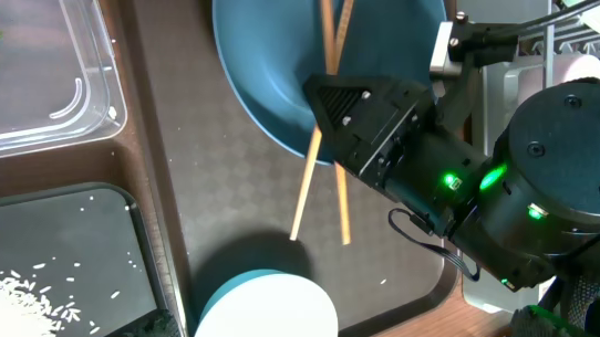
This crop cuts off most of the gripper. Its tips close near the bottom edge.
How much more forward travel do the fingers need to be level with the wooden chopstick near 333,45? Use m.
0.254 m.
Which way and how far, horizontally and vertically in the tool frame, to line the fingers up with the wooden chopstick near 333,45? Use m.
Left by 0.007 m, up by 0.056 m.
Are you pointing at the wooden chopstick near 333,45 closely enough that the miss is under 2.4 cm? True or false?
false
